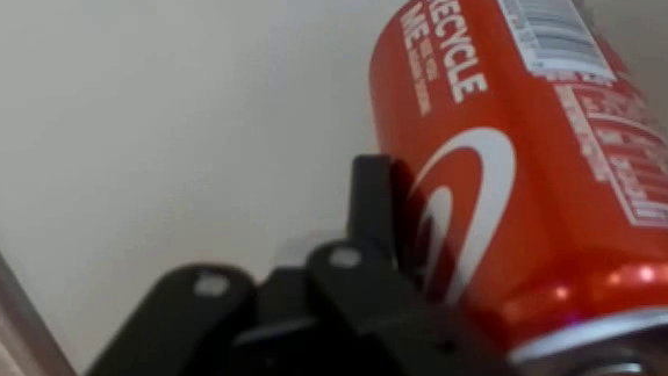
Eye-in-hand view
From this vantage point, how far off is pixel column 280, row 178? Reply in plain English.
Maybe 285 mm.
Is there a can in this image? (yes/no)
yes
Looking at this photo, what's the depth of pixel column 141, row 147? Reply in plain English.
It's 271 mm away.
